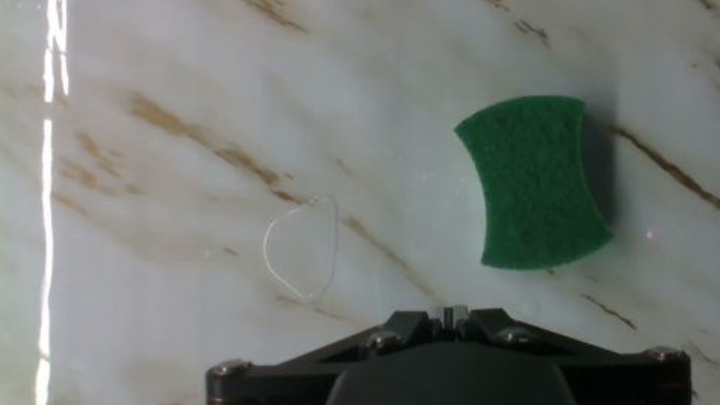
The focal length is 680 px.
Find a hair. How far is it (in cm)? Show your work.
Position in the image: (301, 253)
Edges: (296, 296), (303, 204)
Size in the image = sqrt((303 - 296)^2 + (296 - 204)^2) = 92 px
Physical size: about 5.7 cm
Distance = focal length * physical size / size in the image = 680 * 5.7 / 92 = 42.1 cm
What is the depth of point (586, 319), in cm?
42.2
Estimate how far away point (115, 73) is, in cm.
42.6
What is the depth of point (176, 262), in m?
0.42
